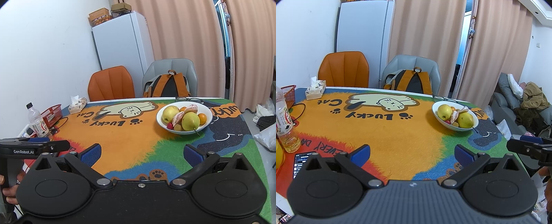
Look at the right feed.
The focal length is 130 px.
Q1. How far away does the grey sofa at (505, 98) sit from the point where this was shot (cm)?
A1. Depth: 178.0 centimeters.

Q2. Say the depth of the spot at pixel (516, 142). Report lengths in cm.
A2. Roughly 13.8 centimeters.

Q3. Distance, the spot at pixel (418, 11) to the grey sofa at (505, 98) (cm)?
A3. Approximately 192.4 centimeters.

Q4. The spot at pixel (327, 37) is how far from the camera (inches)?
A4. About 31.6 inches.

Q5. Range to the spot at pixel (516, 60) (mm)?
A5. Depth: 1634 millimeters.

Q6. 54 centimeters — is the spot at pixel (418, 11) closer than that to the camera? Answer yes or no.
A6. No.

